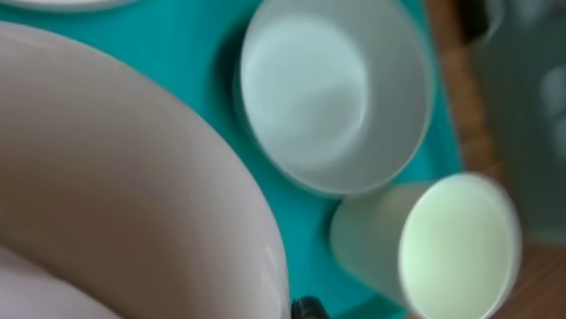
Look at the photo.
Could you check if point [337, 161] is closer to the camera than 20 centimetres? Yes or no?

no

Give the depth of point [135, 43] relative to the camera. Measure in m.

around 0.267 metres

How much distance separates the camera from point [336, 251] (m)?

around 0.307 metres

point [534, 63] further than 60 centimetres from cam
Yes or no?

no

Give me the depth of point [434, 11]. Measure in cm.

around 35.6 centimetres

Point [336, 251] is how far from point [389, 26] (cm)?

around 14.0 centimetres

